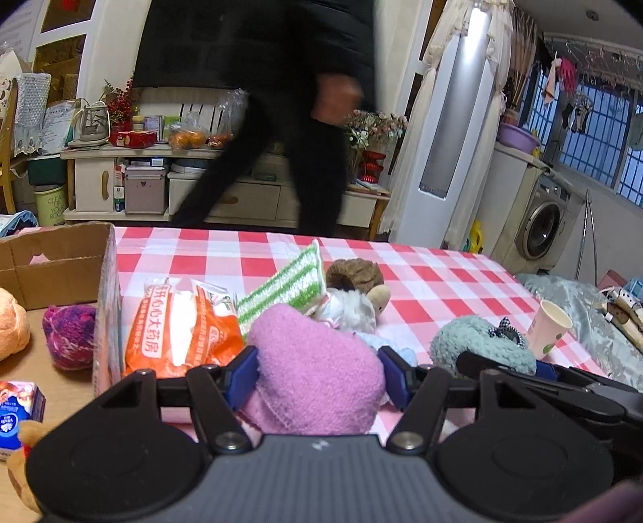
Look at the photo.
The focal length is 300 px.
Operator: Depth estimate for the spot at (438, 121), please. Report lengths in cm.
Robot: 127.0 centimeters
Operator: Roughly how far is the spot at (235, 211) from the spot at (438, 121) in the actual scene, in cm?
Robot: 109.5 centimeters
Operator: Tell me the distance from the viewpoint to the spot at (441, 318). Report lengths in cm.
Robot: 41.8 centimeters
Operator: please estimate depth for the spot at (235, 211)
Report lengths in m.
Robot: 1.316 meters
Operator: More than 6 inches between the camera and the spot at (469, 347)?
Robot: yep
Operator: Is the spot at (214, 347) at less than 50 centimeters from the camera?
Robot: yep
